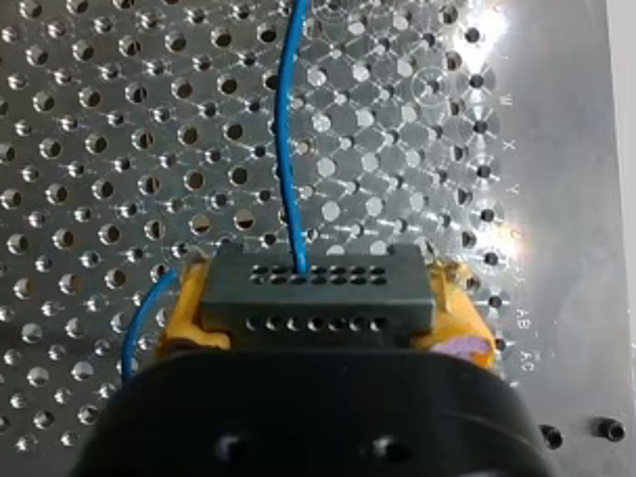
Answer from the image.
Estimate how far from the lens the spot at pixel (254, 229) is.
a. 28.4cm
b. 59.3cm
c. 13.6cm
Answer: a.
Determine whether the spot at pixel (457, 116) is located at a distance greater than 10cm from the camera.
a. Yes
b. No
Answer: a.
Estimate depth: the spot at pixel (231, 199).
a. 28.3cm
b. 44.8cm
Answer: a.
